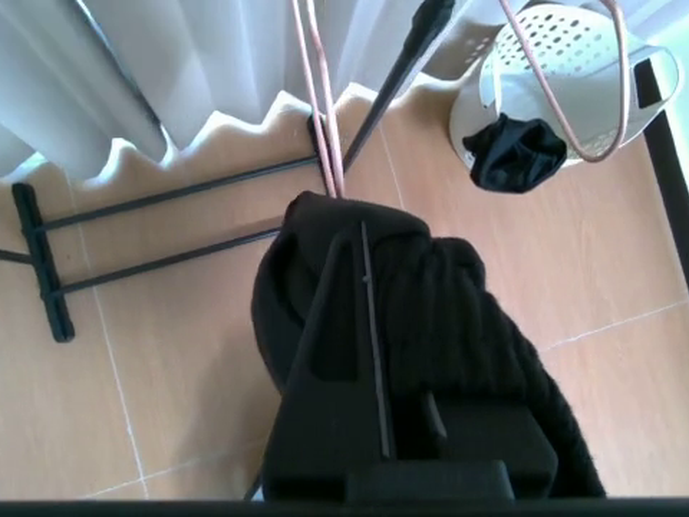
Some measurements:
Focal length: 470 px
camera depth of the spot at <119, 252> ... 1.22 meters
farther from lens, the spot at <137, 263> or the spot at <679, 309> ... The spot at <679, 309>
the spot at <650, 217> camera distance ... 1.47 meters
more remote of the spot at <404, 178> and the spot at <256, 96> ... The spot at <404, 178>
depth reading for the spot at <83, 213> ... 1.22 meters
